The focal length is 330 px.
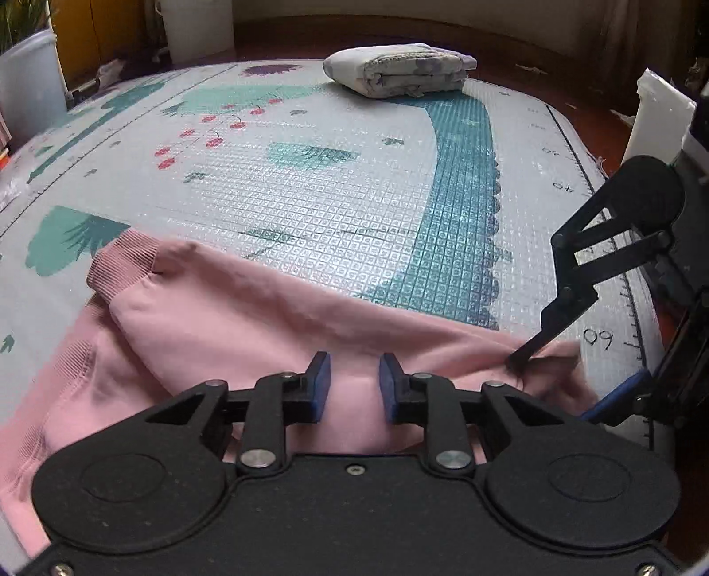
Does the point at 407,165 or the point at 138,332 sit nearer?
the point at 138,332

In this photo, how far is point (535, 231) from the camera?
0.831 feet

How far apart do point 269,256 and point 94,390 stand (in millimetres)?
153

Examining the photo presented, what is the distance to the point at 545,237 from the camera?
0.248m

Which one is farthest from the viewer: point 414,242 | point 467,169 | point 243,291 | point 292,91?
point 292,91

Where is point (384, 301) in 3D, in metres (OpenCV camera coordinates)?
(0.017, 0.010, 0.205)

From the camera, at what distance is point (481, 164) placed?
0.325 m

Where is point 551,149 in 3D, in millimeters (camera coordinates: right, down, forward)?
(272, -192, 375)

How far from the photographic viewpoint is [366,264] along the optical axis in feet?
0.737

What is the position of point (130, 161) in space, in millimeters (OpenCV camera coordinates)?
(-310, -171, 349)

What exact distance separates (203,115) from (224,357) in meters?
0.453

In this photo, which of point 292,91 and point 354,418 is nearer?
point 354,418

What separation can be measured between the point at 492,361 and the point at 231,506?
145mm

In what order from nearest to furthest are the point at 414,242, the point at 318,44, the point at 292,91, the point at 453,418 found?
the point at 453,418, the point at 414,242, the point at 292,91, the point at 318,44

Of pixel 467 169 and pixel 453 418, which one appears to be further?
pixel 467 169

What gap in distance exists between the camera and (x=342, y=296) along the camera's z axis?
17.5cm

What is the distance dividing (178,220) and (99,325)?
0.124 m

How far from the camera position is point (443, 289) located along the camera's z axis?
0.694 feet

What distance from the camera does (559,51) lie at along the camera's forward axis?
87.3 cm

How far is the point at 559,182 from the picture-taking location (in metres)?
0.314

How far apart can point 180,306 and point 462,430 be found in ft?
0.552

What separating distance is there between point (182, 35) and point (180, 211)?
1235 millimetres

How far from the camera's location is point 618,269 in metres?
0.121
